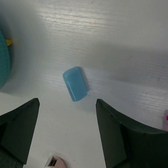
What lateral offset do the fingertips have to make up to be aligned with the blue cap located at column 75, row 84?
1.0 centimeters to the right
How far in the gripper's pointing direction does the blue cap located at column 75, row 84 lie beyond the fingertips?
3.0 centimeters
